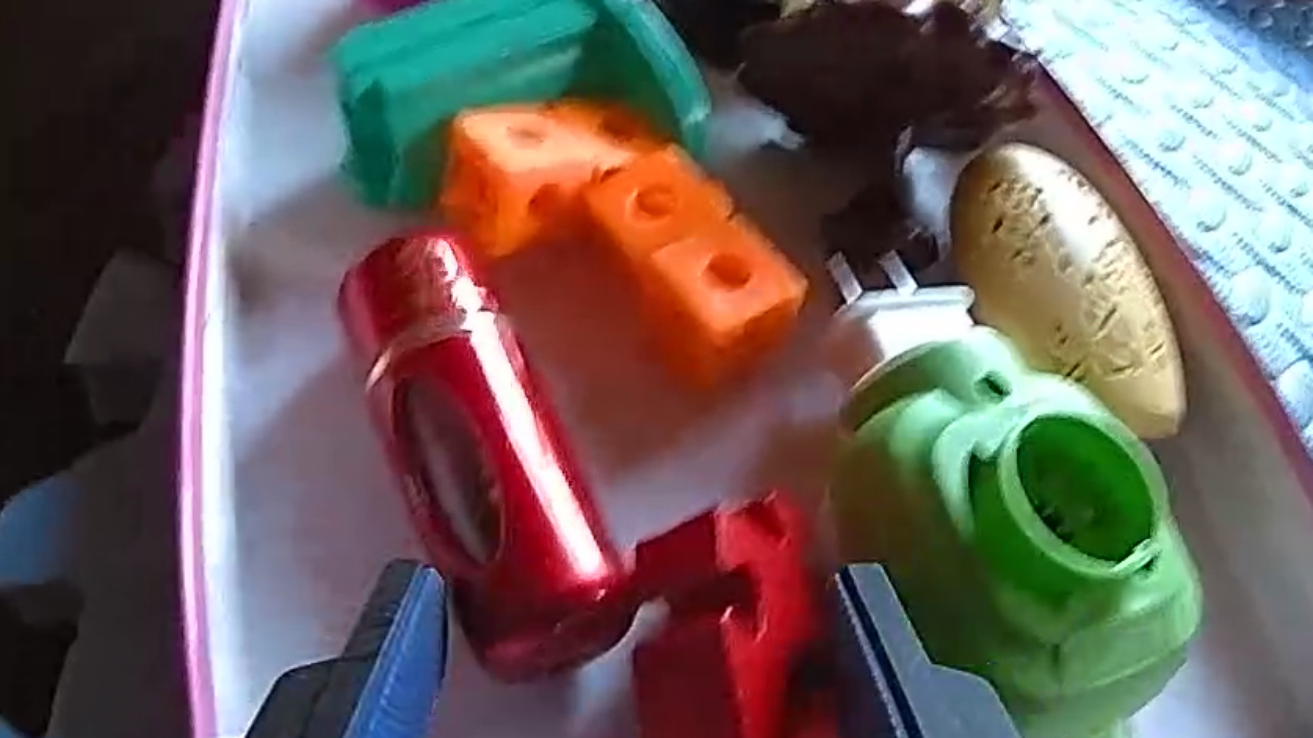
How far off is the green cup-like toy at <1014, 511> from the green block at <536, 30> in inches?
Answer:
4.7
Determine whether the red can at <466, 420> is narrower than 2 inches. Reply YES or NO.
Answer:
YES
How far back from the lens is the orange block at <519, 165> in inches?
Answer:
6.4
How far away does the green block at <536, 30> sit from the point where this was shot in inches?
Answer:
6.9
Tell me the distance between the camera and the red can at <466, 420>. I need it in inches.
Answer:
4.9
